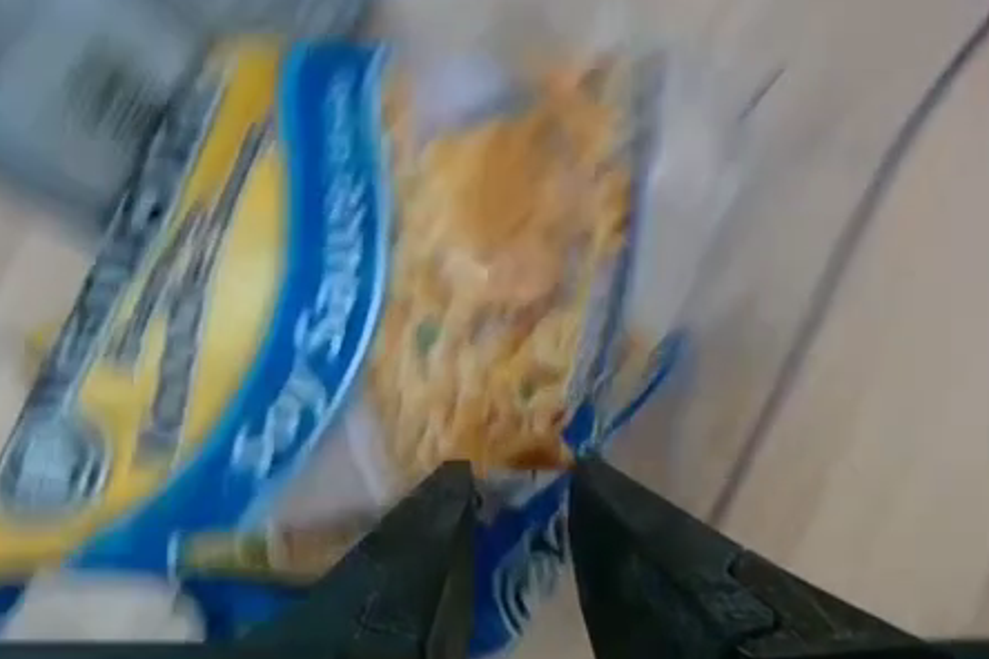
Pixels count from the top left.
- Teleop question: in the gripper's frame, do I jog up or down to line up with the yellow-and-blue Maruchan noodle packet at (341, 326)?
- up
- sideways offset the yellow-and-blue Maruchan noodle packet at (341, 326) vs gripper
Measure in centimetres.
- 2.8 cm left
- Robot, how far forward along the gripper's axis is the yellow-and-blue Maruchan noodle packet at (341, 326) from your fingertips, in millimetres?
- roughly 13 mm
